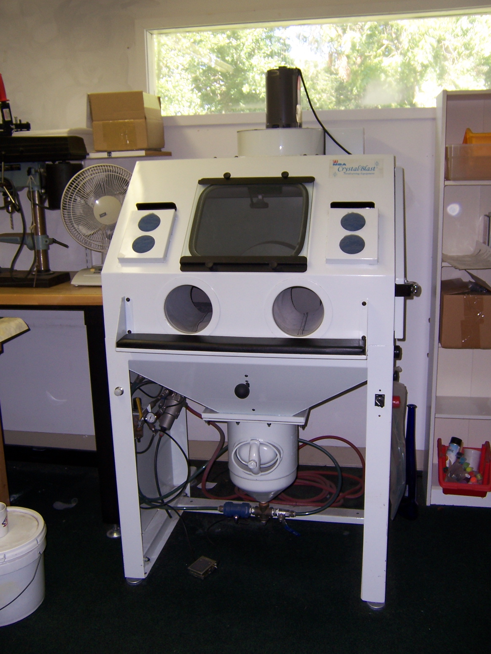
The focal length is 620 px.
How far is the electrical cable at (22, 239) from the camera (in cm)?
242.0
